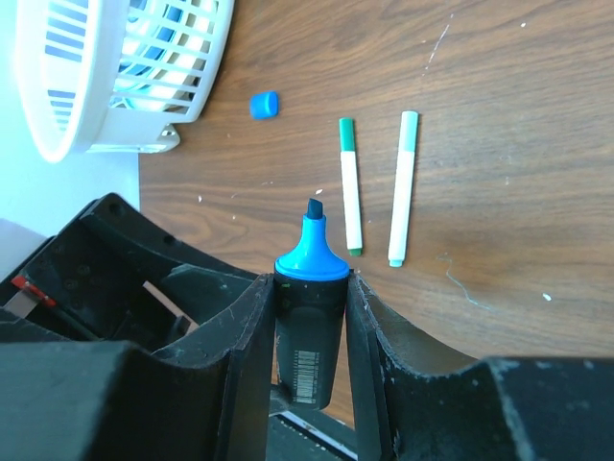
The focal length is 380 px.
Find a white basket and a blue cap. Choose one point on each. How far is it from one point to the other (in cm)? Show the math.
White basket: pixel (87, 86), depth ≈ 37.1 cm
Blue cap: pixel (264, 105), depth ≈ 39.9 cm
Offset across the image ≈ 17.3 cm
Depth offset = 39.9 − 37.1 = 2.8 cm
Distance = √(offset across the image² + depth offset²) = √(17.3² + 2.8²) = 17.5 cm
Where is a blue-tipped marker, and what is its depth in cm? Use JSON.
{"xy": [312, 260], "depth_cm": 13.3}
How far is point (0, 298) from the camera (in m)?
0.158
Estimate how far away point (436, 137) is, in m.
0.284
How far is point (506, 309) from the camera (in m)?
0.257
